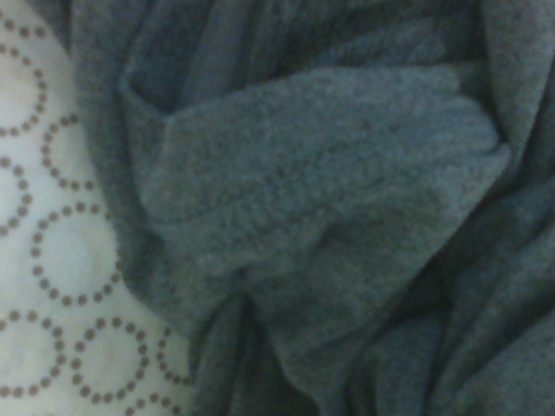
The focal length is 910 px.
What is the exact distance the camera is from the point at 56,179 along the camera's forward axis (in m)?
0.139

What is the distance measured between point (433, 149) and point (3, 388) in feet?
0.238

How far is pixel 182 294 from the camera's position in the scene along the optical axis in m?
0.141

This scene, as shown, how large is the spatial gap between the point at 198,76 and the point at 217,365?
0.148ft

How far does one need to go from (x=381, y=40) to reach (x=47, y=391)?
0.074 meters

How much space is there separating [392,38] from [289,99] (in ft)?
0.081

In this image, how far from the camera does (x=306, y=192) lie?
12.6cm

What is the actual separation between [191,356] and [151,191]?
1.30 inches

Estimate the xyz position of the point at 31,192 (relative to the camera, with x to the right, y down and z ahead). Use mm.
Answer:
(-37, -2, 137)

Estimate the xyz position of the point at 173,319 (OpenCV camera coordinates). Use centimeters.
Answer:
(-1.6, 1.8, 14.3)

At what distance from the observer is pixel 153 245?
14.0 cm

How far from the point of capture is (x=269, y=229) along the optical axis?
0.415 feet

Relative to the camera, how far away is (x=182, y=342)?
0.150 meters

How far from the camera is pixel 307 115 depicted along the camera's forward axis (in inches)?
5.00

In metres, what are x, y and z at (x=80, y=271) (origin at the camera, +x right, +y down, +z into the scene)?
(-0.030, 0.010, 0.141)

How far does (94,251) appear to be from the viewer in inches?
5.59

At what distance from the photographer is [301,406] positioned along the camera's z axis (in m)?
0.148

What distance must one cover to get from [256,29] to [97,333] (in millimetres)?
53
